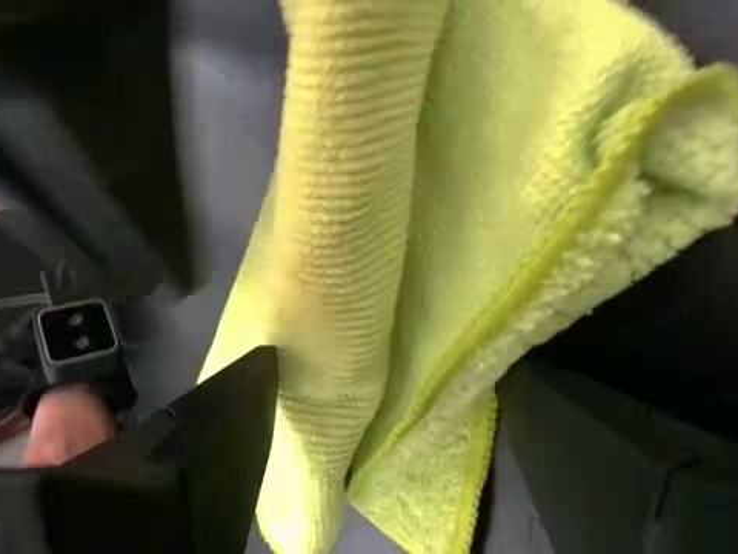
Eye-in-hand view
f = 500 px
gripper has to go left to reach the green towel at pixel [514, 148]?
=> no
